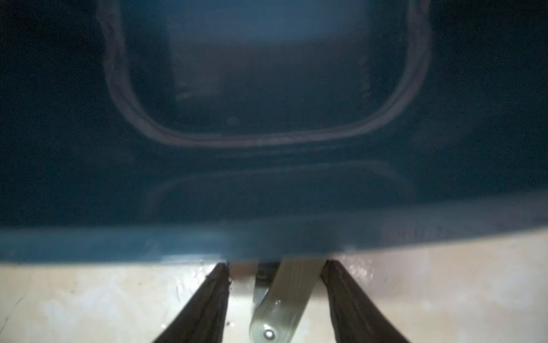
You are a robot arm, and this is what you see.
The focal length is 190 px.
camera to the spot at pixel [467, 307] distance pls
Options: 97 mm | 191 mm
97 mm
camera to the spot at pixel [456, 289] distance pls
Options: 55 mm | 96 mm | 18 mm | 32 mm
96 mm
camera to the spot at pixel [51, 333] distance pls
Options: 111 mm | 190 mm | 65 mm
111 mm
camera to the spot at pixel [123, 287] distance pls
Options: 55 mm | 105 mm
105 mm
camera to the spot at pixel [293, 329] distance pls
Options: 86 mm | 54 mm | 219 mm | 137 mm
86 mm
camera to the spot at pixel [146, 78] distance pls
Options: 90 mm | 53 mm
90 mm
